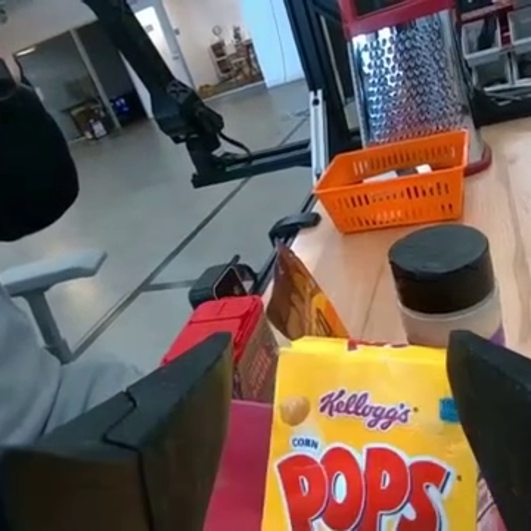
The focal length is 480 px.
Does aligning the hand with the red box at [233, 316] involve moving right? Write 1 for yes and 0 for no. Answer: 0
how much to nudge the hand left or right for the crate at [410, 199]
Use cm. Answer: 10.3cm right.
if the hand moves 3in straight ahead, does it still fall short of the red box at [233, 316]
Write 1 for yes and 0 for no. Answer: 1
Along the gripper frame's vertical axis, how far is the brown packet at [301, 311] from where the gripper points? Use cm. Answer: 3.5cm down.
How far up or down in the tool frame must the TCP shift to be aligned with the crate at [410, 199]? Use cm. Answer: 4.4cm down.
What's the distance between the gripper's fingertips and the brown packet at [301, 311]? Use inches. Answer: ~3.9in.
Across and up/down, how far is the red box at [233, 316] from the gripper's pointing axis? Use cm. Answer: 4.6cm left, then 7.0cm down.
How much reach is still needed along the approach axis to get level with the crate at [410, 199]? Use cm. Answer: ~36.1cm.
